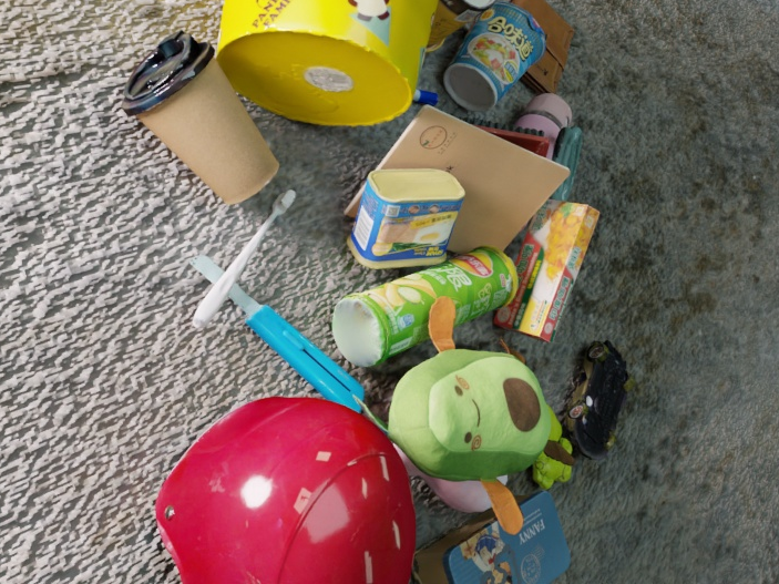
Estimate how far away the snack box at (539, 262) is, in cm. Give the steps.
Edges: (570, 201), (521, 333)
Actual size across the view ≈ 15.7 cm
Size in the image = √((570 - 521)² + (333 - 201)²) = 141 px
Focal length ≈ 1020 px
Distance from the camera = focal length · actual size / size in the image = 1020 · 15.7 / 141 = 113.6 cm
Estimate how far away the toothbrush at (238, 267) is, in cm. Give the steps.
Edges: (291, 189), (195, 326)
Actual size across the view ≈ 15.0 cm
Size in the image = √((291 - 195)² + (326 - 189)²) = 167 px
Distance from the camera = focal length · actual size / size in the image = 1020 · 15.0 / 167 = 91.6 cm
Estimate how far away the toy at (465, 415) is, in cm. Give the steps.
Edges: (428, 331), (572, 457)
Actual size across the view ≈ 18.0 cm
Size in the image = √((572 - 428)² + (457 - 331)²) = 191 px
Distance from the camera = focal length · actual size / size in the image = 1020 · 18.0 / 191 = 96.1 cm
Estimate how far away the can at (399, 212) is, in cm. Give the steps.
Edges: (355, 216), (457, 216)
Actual size across the view ≈ 10.1 cm
Size in the image = 457 - 355 = 102 px
Distance from the camera = focal length · actual size / size in the image = 1020 · 10.1 / 102 = 101.0 cm
